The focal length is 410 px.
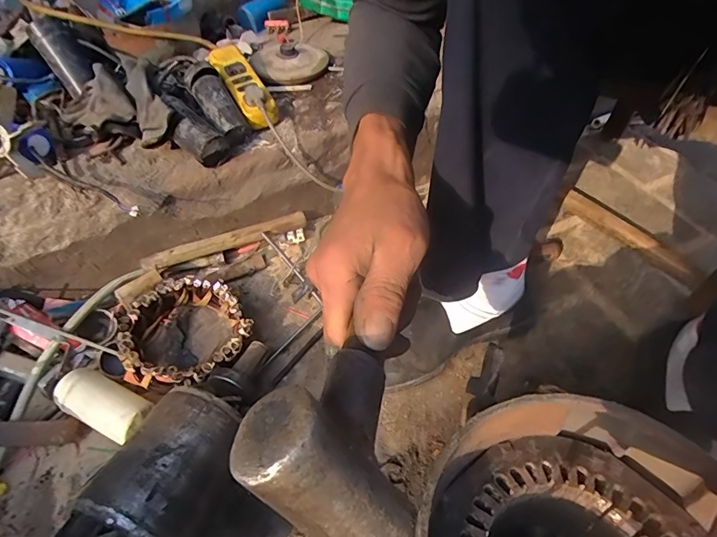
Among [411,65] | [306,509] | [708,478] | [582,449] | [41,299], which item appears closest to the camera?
[306,509]

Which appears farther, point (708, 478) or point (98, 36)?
point (98, 36)

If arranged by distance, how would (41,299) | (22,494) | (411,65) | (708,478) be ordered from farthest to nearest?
1. (41,299)
2. (22,494)
3. (411,65)
4. (708,478)

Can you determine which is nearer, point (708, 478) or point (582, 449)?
point (708, 478)

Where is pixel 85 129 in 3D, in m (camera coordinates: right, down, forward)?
(-0.428, -0.219, 0.644)

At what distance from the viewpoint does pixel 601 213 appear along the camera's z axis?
2.167 ft

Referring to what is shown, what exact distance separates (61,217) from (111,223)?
66 mm

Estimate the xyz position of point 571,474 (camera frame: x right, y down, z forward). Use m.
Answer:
(0.159, 0.154, 0.306)

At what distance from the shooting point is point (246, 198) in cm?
65.6

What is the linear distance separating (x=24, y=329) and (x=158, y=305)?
193mm

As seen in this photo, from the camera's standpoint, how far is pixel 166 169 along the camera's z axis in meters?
0.632

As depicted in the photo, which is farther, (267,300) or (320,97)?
(320,97)

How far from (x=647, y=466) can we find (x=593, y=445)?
4.1cm

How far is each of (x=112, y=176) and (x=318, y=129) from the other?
0.324m

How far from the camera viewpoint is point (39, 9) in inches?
27.86

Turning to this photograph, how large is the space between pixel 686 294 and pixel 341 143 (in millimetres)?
572

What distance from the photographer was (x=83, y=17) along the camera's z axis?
2.239 feet

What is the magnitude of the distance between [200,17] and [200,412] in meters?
0.819

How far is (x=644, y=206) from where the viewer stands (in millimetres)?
745

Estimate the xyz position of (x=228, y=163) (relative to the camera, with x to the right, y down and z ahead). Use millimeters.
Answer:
(-203, -163, 640)

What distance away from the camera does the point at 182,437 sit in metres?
0.398

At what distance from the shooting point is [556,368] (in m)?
0.545

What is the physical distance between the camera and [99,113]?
63.5 centimetres
